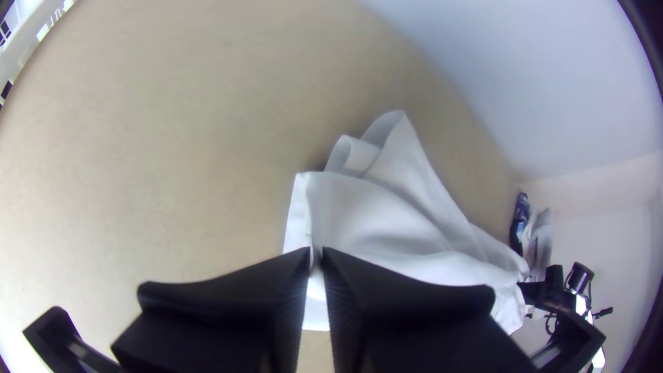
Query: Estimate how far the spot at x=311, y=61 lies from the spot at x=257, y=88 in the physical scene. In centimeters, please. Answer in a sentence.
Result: Between the spot at x=257, y=88 and the spot at x=311, y=61, the distance is 6.3 cm.
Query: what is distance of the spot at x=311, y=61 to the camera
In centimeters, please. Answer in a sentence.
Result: The camera sees the spot at x=311, y=61 at a depth of 18.9 cm.
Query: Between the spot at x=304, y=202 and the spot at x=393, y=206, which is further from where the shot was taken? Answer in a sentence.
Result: Of the pair the spot at x=393, y=206 and the spot at x=304, y=202, the one farther out is the spot at x=393, y=206.
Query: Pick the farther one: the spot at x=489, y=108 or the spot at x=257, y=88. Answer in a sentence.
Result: Seen from the camera, of the spot at x=489, y=108 and the spot at x=257, y=88 the further one is the spot at x=489, y=108.
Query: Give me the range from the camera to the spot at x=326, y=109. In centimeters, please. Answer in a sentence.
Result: The camera is separated from the spot at x=326, y=109 by 18.9 cm.
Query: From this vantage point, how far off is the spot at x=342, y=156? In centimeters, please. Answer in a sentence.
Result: From the viewpoint of this photo, the spot at x=342, y=156 is 18.0 cm away.
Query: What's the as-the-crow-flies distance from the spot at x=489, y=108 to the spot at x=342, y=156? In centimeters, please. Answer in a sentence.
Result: The vector from the spot at x=489, y=108 to the spot at x=342, y=156 has a length of 66.2 cm.
